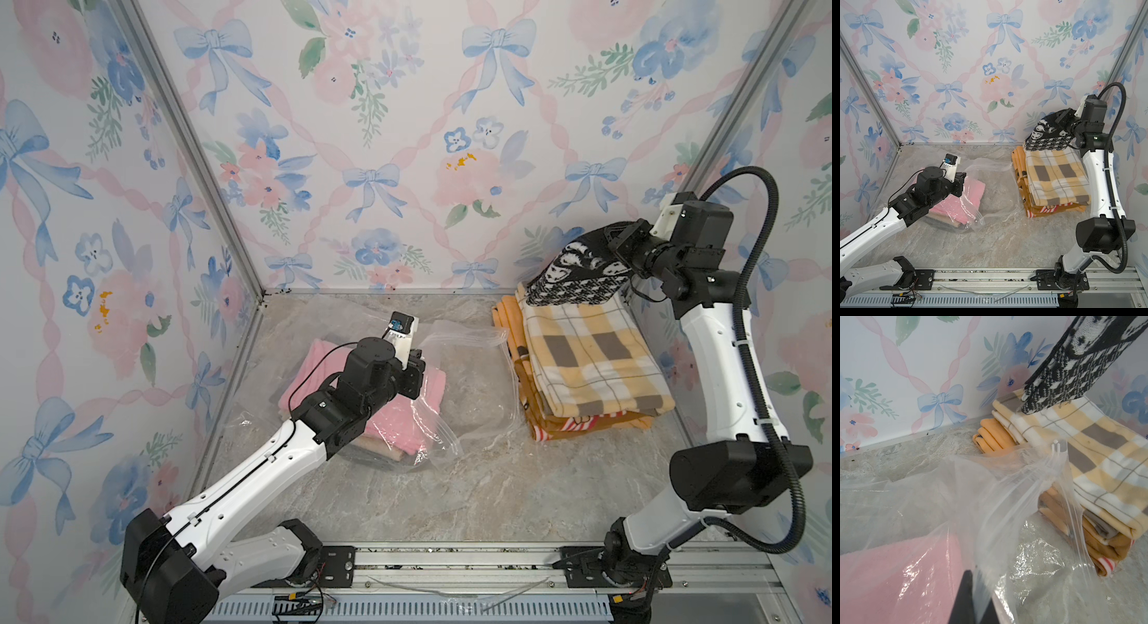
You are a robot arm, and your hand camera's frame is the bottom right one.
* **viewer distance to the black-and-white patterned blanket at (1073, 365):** 34 cm
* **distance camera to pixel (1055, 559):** 39 cm
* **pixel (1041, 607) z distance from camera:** 33 cm
